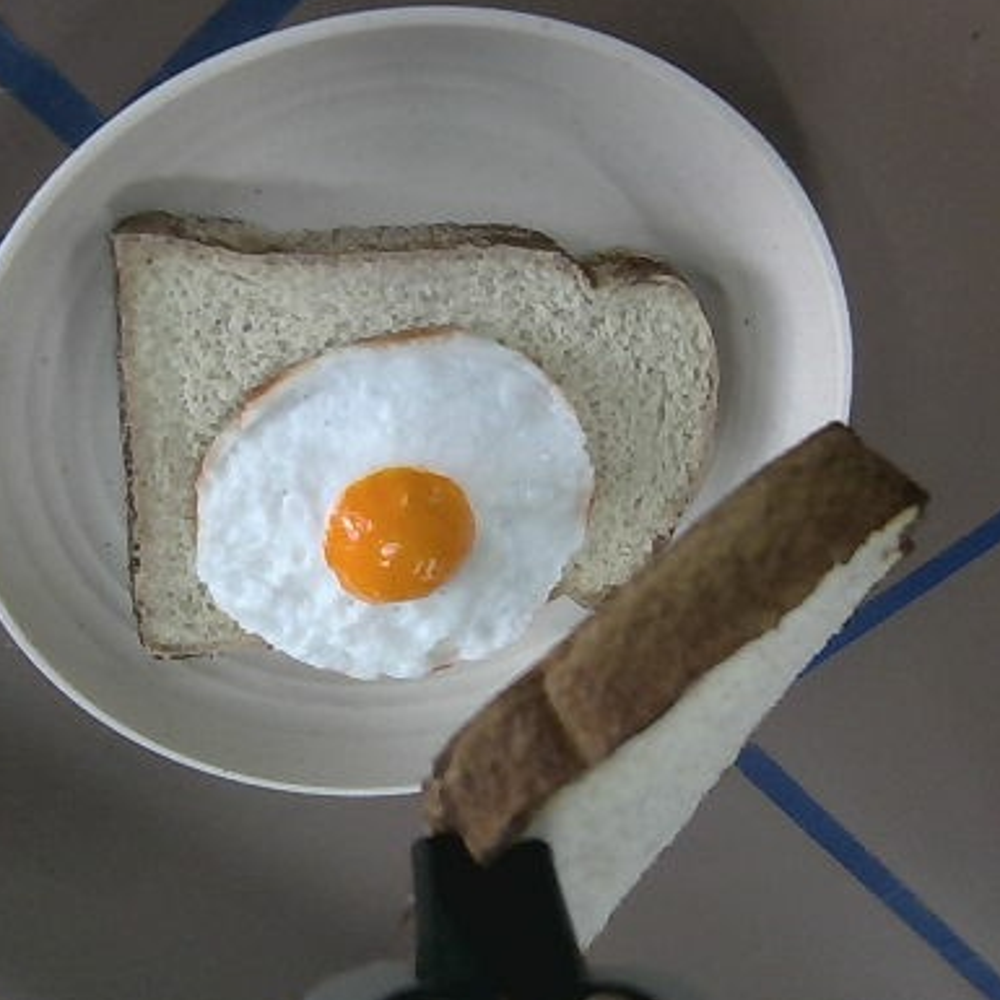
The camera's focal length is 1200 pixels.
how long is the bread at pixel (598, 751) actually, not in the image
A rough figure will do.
My estimate is 7 centimetres.

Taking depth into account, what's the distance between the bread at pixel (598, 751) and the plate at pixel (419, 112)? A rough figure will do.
I get 14 centimetres.

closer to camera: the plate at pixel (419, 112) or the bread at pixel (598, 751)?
The bread, by the look of it.

